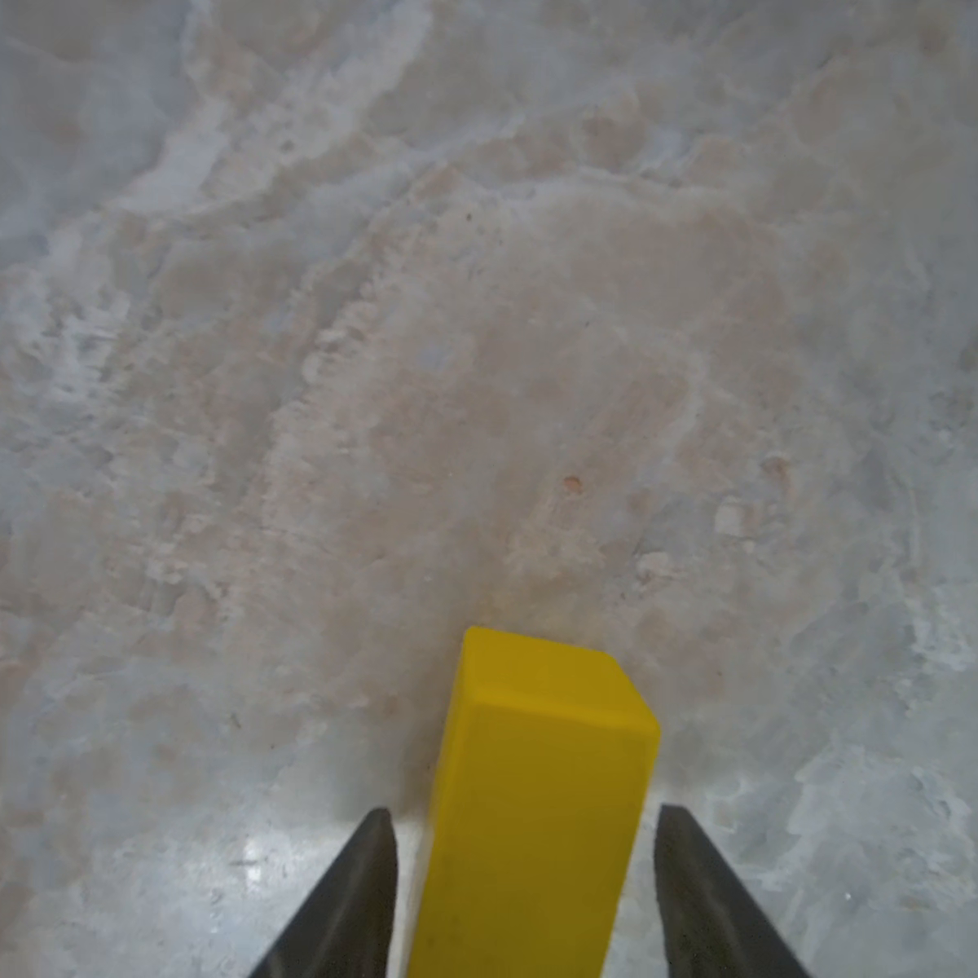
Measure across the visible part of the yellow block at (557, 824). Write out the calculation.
Real size ≈ 2.9 cm
Edges: (432, 800), (633, 840)
Size in the image = √((633 − 432)² + (840 − 800)²) = 205 px
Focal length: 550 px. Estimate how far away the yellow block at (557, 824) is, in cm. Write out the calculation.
Distance = focal length × real size ÷ size in the image = 550 × 2.9 ÷ 205 = 7.8 cm
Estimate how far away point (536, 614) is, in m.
0.10
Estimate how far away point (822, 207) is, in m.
0.10
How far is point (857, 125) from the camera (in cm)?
10.1
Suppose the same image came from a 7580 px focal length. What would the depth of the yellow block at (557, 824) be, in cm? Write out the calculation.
Distance = focal length × real size ÷ size in the image = 7580 × 2.9 ÷ 205 = 107.2 cm
